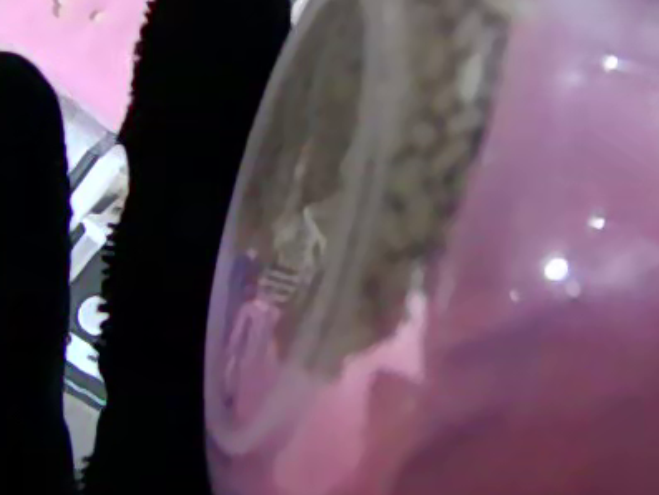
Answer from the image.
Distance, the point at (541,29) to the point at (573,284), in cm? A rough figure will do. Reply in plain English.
The Euclidean distance from the point at (541,29) to the point at (573,284) measures 2 cm.
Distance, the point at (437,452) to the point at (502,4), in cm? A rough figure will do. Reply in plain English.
The Euclidean distance from the point at (437,452) to the point at (502,4) measures 4 cm.
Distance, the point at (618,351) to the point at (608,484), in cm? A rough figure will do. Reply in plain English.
The Euclidean distance from the point at (618,351) to the point at (608,484) measures 1 cm.
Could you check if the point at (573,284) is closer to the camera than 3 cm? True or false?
false
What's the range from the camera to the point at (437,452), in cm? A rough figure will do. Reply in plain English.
The z-distance from the camera to the point at (437,452) is 7 cm.
